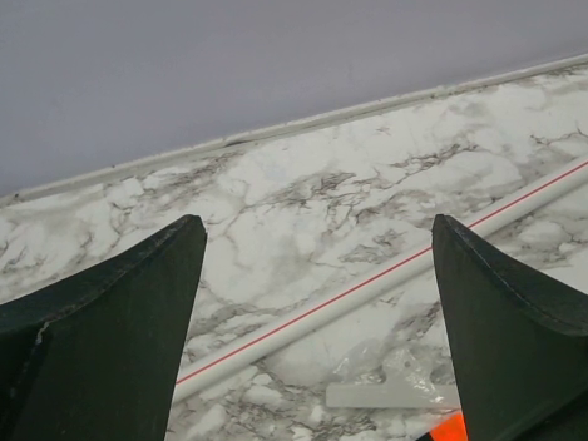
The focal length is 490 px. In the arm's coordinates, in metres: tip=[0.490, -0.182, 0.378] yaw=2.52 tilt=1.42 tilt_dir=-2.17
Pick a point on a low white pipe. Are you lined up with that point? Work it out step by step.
Low white pipe: at (379, 281)
Going straight down, the gripper lands at: (369, 383)
Gap right in the image ≈ 0.013 m
Gap up in the image ≈ 0.090 m
Image right, in the arm's axes = (cos(yaw), sin(yaw)) = (cos(2.52), sin(2.52)) = (-0.813, 0.582)
Image up, in the arm's axes = (-sin(yaw), cos(yaw)) = (-0.582, -0.813)
Move = gap right × image right + gap up × image up = 0.013 × (-0.813, 0.582) + 0.090 × (-0.582, -0.813) = (-0.063, -0.066) m
Target = tip + move = (0.490, -0.182) + (-0.063, -0.066) = (0.427, -0.248) m
Distance to move = √((-0.063)² + (-0.066)²) = 0.091 m
Lined up (within 0.02 m)? 0.091 ≥ 0.02, so no
